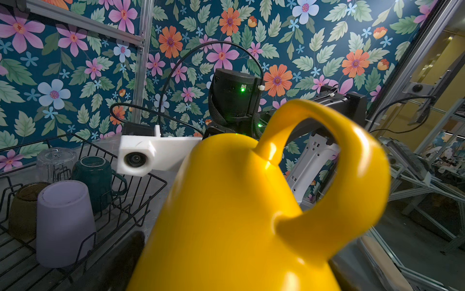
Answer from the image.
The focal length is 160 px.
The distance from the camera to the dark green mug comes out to 14 inches.
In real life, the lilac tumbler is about 6 inches long.
